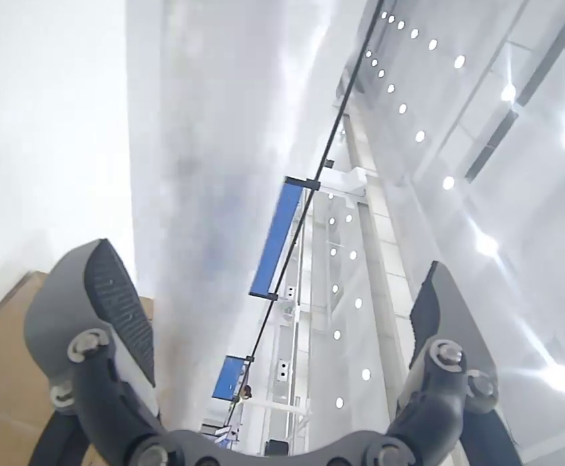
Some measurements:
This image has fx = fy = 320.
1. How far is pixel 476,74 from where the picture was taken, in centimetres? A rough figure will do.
583
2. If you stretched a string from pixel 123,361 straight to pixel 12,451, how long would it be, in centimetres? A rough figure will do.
17
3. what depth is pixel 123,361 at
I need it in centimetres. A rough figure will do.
8
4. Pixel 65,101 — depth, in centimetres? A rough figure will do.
26
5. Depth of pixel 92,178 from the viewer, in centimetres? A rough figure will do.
33
